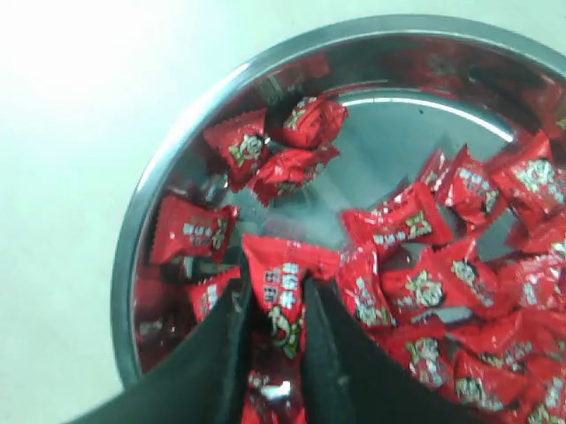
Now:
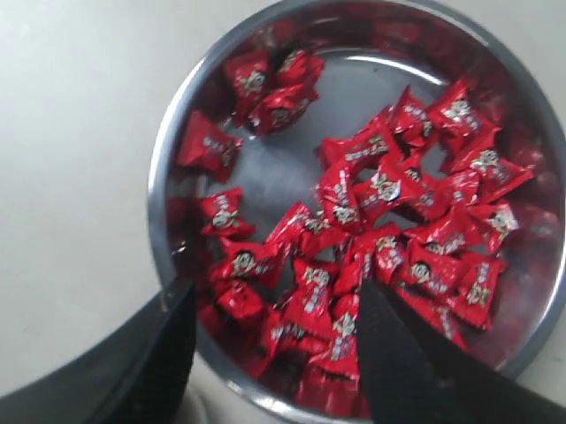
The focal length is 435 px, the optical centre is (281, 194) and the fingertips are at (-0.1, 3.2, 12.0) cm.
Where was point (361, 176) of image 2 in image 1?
[395, 262]
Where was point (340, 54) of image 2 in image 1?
[373, 95]
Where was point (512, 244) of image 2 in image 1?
out of view
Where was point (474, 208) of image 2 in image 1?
[550, 317]
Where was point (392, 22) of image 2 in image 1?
[452, 60]
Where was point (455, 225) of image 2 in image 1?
[520, 334]
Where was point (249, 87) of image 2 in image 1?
[243, 155]
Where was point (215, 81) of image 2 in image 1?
[195, 152]
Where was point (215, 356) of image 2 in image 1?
out of view
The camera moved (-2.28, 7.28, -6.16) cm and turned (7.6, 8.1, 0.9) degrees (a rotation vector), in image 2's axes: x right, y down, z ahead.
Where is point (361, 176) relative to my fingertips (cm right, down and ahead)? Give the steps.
In image 1: (395, 262)
Lens distortion: small
With the camera's turn undone = (395, 262) rotated by (-7.6, -8.1, -0.9) degrees = (335, 319)
Parallax in y = 319 - 176 = 143 px
Pixels from centre = 319 - 194 = 125 px
Depth = (focal length * move down - pixels from centre * move ahead) / parallax = (435 * 7.28 - 125 * (-6.16)) / 143 = (3166.8 - (-770)) / 143 = 3936.8 / 143 = 27.5 cm
Right of the camera = (x - centre x) * depth / focal length = (361 - 281) * 27.5 / 435 = 5.1 cm
Down from the camera = (y - centre y) * depth / focal length = (176 - 194) * 27.5 / 435 = -1.1 cm
Offset = (right, down, depth) - fingertips = (5.1, -1.1, 27.5) - (-0.1, 3.2, 12.0) = (5.2, -4.3, 15.5) cm
Between the fingers? no
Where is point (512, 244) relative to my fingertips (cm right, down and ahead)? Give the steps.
In image 1: out of view, so can't triangulate
Depth by eye: about 26.1 cm
Right of the camera: about 13.7 cm
Down from the camera: about 3.0 cm
Offset = (right, down, depth) - fingertips = (13.7, 3.0, 26.1) - (-0.1, 3.2, 12.0) = (13.8, -0.2, 14.1) cm
Between the fingers? no
